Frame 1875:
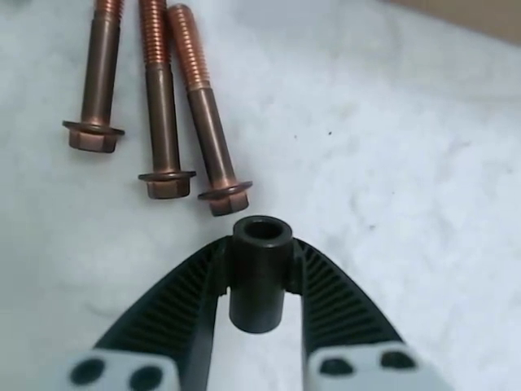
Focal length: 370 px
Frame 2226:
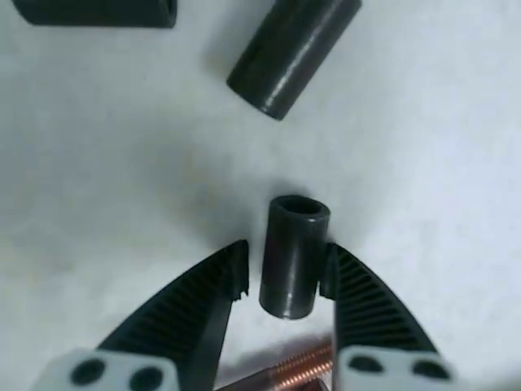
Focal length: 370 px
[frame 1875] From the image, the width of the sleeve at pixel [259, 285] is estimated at 0.9 in.
